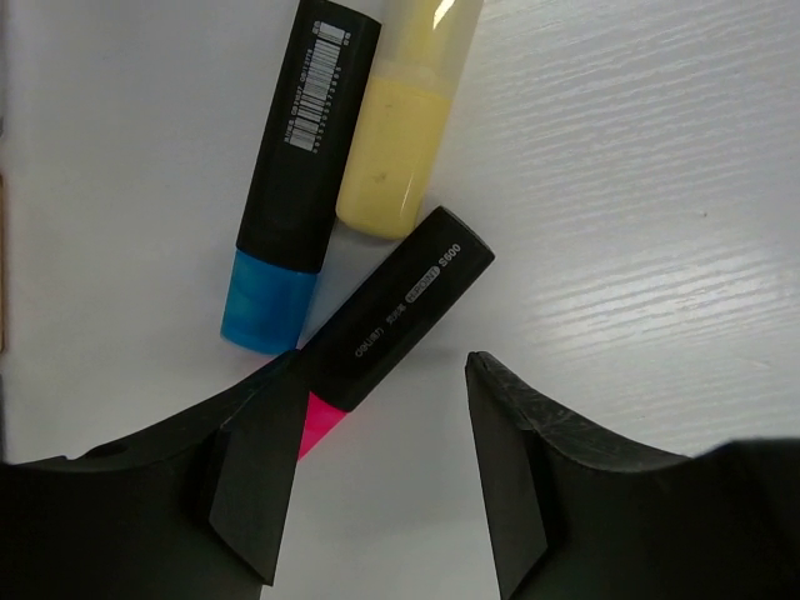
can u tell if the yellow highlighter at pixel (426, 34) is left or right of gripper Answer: Right, no doubt.
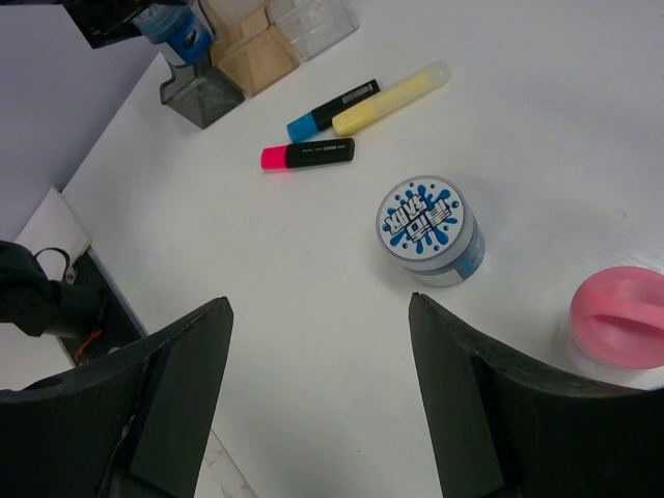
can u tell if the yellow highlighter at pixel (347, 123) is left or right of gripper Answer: Right, no doubt.
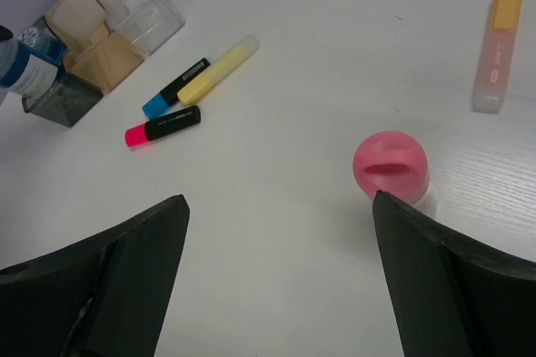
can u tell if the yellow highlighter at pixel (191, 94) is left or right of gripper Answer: Left, no doubt.
